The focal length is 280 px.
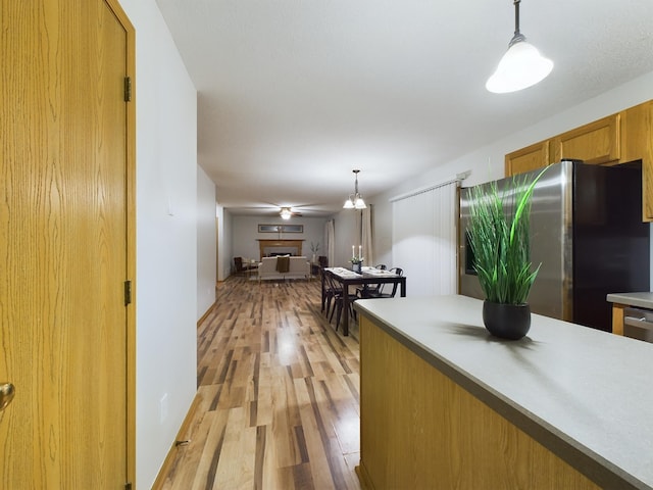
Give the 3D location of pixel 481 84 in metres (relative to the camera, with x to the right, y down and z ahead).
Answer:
(1.17, -1.22, 2.09)

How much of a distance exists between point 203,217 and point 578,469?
186 inches

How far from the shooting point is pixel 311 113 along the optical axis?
254 cm

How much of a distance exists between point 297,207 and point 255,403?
23.6ft

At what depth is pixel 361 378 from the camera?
149cm

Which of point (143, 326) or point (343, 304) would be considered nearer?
point (143, 326)

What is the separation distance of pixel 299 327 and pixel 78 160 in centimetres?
364

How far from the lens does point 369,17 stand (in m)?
1.46

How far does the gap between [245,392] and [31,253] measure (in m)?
2.06

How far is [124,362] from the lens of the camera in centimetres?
113

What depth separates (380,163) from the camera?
4199 mm

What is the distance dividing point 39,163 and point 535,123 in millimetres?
3683

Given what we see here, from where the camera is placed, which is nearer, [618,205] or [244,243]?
[618,205]

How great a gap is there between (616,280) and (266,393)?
2.73 m

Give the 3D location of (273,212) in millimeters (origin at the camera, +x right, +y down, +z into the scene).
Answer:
(-1945, -1190, 10180)

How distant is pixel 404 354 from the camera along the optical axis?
106cm

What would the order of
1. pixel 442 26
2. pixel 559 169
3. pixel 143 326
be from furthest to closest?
pixel 559 169 > pixel 442 26 > pixel 143 326

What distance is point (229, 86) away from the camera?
2.10 metres

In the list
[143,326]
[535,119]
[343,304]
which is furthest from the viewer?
[343,304]

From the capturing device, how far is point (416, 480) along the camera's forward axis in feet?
3.20

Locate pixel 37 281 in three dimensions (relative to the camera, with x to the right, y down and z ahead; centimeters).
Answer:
(-73, 9, 69)

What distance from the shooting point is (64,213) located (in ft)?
2.58

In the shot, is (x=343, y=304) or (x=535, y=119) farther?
(x=343, y=304)
